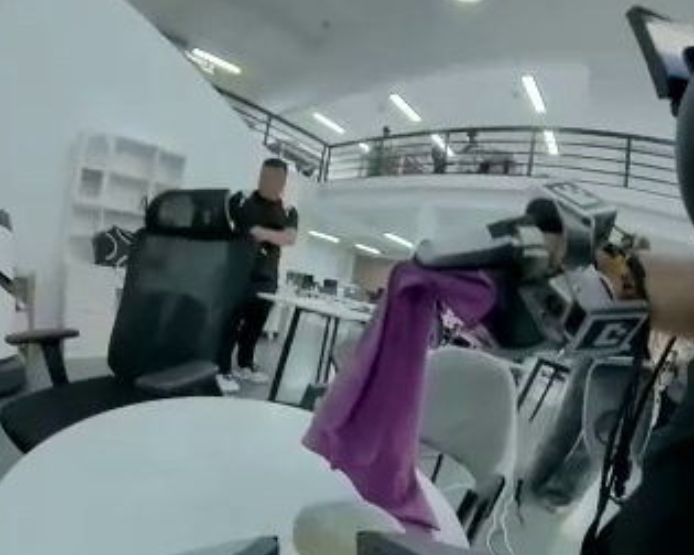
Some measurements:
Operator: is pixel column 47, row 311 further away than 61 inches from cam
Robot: Yes.
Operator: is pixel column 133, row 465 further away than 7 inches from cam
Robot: Yes.
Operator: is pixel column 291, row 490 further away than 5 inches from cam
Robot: Yes.
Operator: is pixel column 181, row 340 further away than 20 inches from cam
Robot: Yes.
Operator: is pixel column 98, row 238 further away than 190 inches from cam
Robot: No.
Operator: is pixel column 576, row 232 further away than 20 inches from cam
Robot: No.
